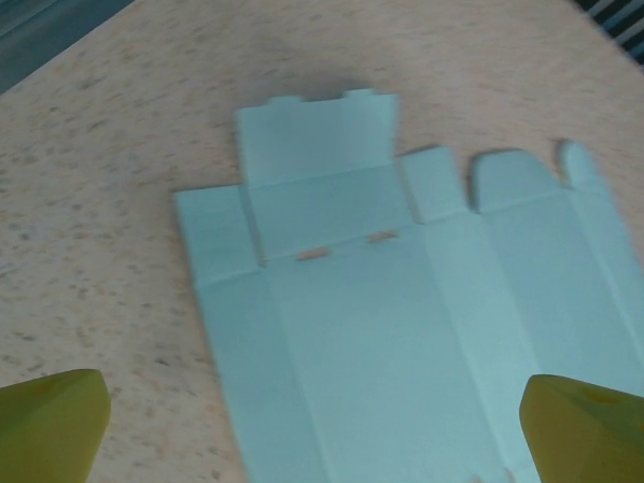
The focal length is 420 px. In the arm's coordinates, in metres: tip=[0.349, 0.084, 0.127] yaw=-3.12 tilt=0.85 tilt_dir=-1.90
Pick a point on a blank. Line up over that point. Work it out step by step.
Blank: pixel (394, 338)
Spot straight below the gripper: (225, 382)
Gap right in the image ~ 0.092 m
Gap up in the image ~ 0.024 m
Image right, in the arm's axes = (cos(yaw), sin(yaw)) = (cos(-3.12), sin(-3.12)) = (-1.000, -0.022)
Image up, in the arm's axes = (-sin(yaw), cos(yaw)) = (0.022, -1.000)
Move = gap right * image right + gap up * image up = 0.092 * (-1.000, -0.022) + 0.024 * (0.022, -1.000) = (-0.091, -0.026) m
Target = tip + move = (0.349, 0.084) + (-0.091, -0.026) = (0.258, 0.058) m
Length of the move = sqrt((-0.091)**2 + (-0.026)**2) = 0.095 m
Already lined up (within 0.02 m)? 0.095 >= 0.02, so no
